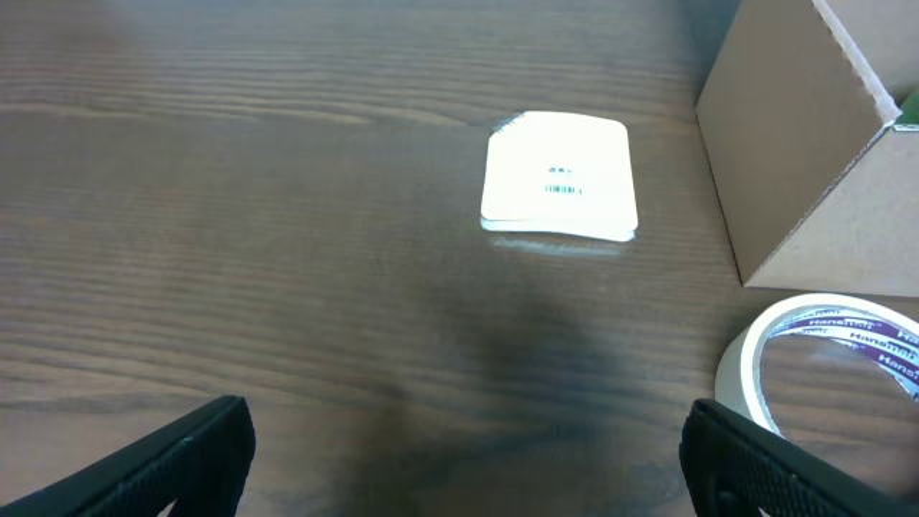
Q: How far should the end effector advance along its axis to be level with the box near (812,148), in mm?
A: 106 mm
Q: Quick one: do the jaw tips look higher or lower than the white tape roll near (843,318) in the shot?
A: lower
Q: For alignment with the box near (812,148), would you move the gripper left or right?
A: right
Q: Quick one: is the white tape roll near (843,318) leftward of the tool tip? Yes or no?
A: no
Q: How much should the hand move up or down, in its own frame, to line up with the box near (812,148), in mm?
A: 33 mm up
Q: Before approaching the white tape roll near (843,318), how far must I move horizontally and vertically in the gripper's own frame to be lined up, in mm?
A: 159 mm to the right, 34 mm down
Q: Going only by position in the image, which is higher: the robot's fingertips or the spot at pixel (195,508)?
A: the robot's fingertips
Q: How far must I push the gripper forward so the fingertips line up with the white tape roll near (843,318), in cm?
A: 9.1 cm
